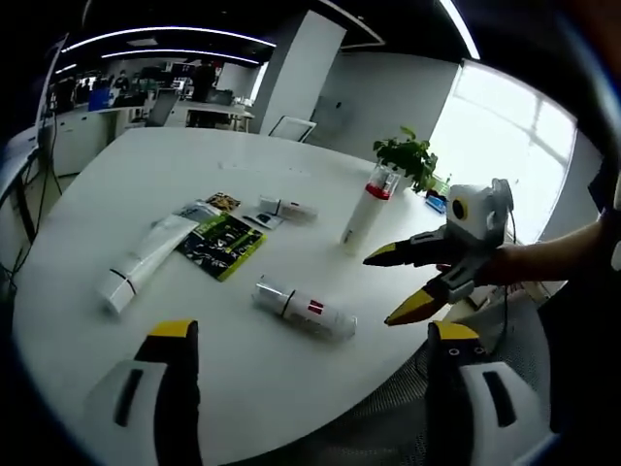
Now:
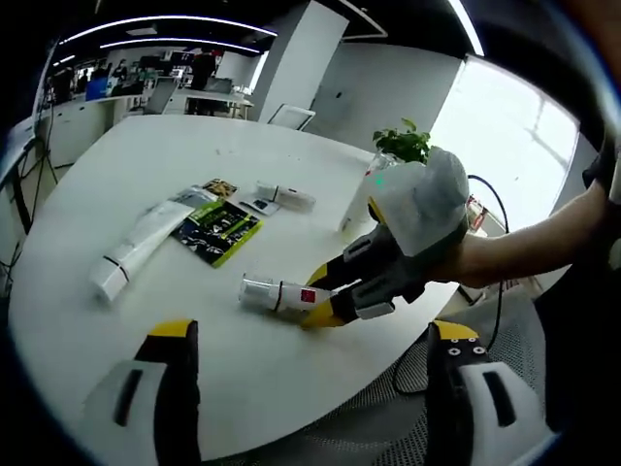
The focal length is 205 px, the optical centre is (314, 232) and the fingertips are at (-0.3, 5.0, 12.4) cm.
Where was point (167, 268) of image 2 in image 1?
[173, 281]
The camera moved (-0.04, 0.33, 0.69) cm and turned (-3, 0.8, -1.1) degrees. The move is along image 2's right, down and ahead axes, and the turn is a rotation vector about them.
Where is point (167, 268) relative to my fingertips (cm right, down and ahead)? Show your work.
Same point in image 1: (173, 281)
Lens distortion: too large to triangulate
Depth by eye ≈ 19.0 cm
Right of the camera ≈ -17.0 cm
Down from the camera ≈ 4.1 cm
Offset = (right, down, depth) - fingertips = (-17.0, 4.1, 19.0) - (-0.3, 5.0, 12.4) = (-16.7, -0.9, 6.6) cm
Would closing now pinch that exact spot? no
